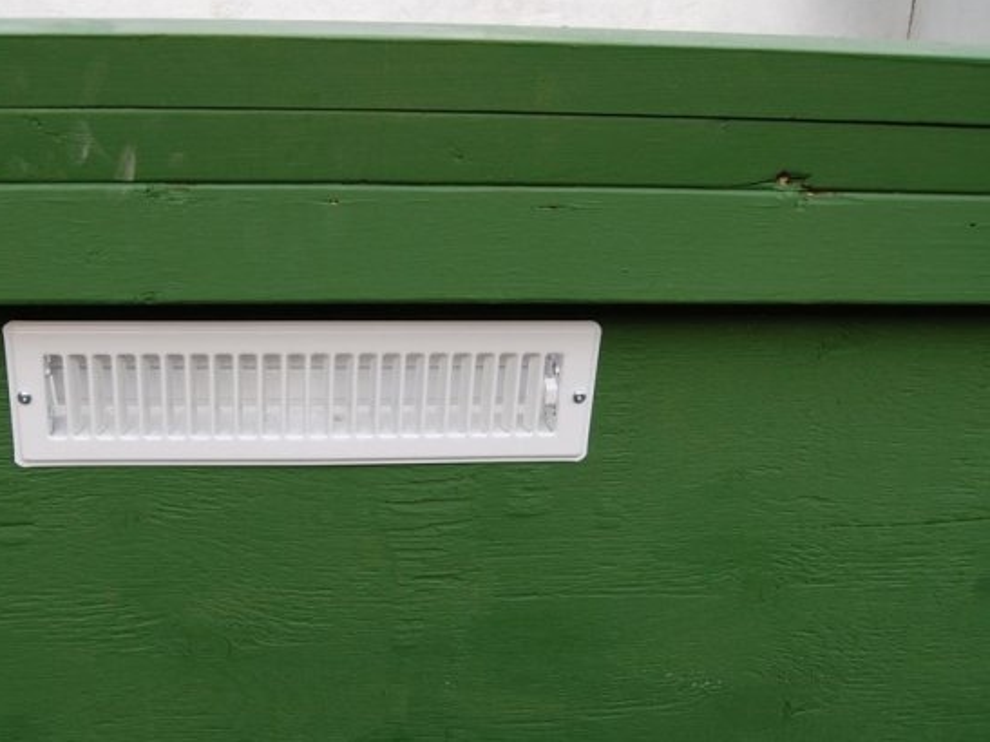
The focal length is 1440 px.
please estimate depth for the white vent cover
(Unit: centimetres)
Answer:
85.0 cm
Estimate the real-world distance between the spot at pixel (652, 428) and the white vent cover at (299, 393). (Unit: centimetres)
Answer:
21.6 cm
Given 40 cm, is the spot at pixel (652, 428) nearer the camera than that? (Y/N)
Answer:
N
